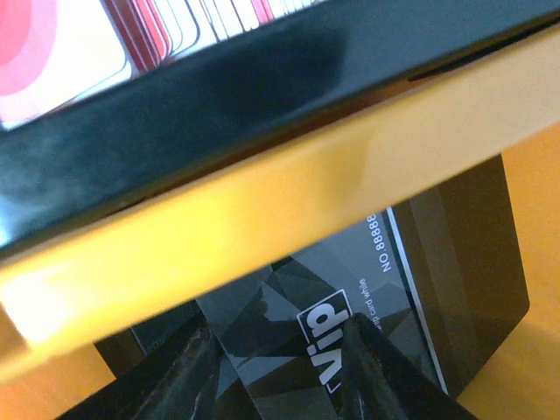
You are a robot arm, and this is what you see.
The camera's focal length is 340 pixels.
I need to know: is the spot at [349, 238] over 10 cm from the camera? No
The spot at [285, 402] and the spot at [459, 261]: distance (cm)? Roughly 6.8 cm
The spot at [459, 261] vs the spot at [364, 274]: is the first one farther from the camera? Yes
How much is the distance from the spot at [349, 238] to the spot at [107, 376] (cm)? Roughly 7.3 cm
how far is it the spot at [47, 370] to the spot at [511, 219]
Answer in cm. Roughly 14.5 cm
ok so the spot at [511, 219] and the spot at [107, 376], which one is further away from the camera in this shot The spot at [511, 219]
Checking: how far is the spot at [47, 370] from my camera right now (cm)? Roughly 7.9 cm
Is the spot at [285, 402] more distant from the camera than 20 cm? No
